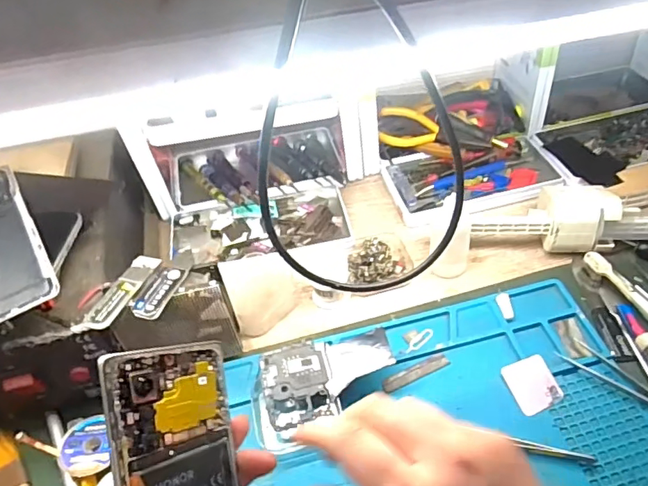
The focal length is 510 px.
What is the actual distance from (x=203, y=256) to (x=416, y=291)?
211 mm

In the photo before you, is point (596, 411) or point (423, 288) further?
point (423, 288)

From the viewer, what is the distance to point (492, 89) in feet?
2.042

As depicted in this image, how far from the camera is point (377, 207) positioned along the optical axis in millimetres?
544

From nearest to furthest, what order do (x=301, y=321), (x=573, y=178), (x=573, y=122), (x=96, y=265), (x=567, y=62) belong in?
(x=96, y=265), (x=301, y=321), (x=573, y=178), (x=573, y=122), (x=567, y=62)

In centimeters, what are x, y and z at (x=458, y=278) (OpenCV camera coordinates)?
(12.6, 3.4, 46.0)

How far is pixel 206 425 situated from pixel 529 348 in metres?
0.254

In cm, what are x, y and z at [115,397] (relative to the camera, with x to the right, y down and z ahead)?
(-9.3, 7.1, 23.4)

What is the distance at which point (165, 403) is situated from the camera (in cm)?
25.5

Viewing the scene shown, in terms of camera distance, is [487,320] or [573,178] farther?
[573,178]

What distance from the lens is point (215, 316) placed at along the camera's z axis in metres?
0.405

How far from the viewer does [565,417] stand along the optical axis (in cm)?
34.0

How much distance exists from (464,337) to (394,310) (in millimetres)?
66

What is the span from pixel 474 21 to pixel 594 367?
266 millimetres

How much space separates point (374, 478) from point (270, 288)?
0.929ft

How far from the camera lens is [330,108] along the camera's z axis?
0.523 meters

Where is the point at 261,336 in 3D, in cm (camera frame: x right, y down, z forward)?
(-5.2, 8.2, 43.7)

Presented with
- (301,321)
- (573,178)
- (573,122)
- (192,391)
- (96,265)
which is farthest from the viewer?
(573,122)

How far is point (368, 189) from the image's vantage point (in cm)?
57.0

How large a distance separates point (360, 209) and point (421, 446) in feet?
1.171

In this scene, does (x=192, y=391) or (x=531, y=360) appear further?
(x=531, y=360)

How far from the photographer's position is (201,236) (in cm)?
53.8

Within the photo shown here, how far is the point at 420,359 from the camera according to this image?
395mm
